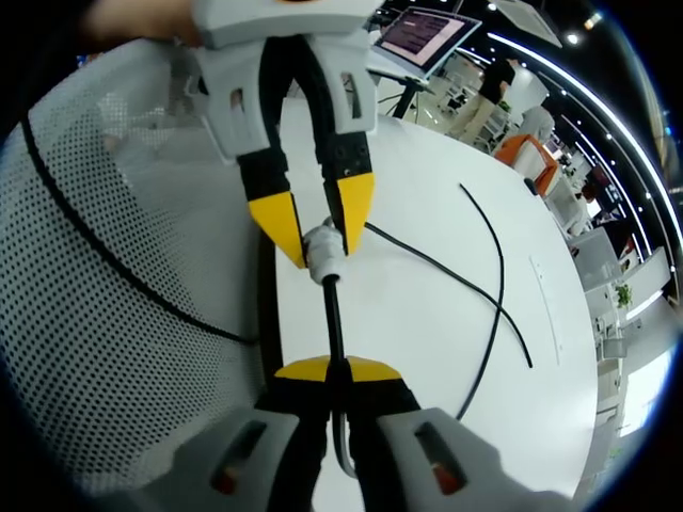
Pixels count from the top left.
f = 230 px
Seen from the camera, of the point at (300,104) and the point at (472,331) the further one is the point at (300,104).
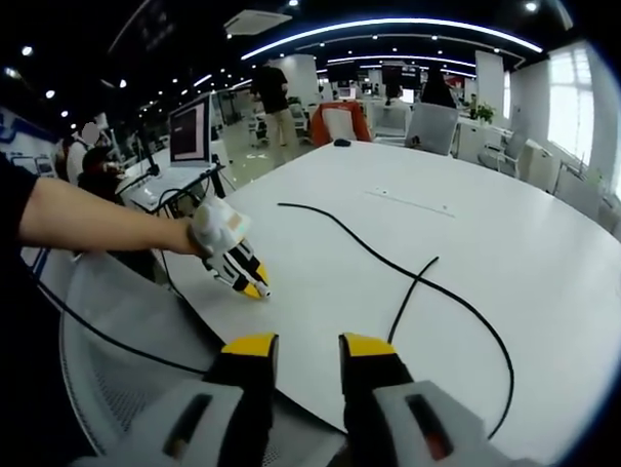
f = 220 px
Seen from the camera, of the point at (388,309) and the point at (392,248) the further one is the point at (392,248).
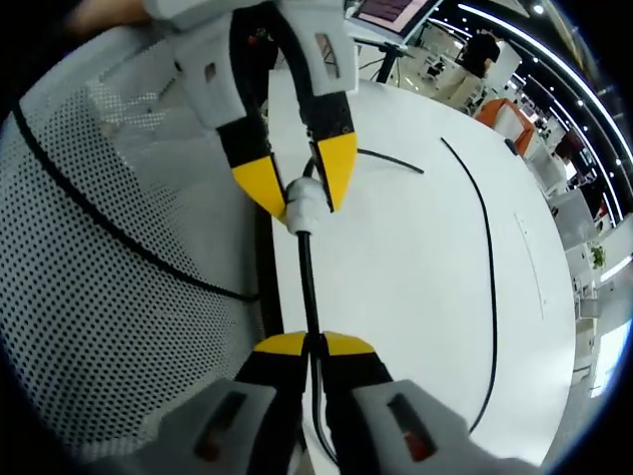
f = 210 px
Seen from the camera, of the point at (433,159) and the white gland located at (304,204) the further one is the point at (433,159).
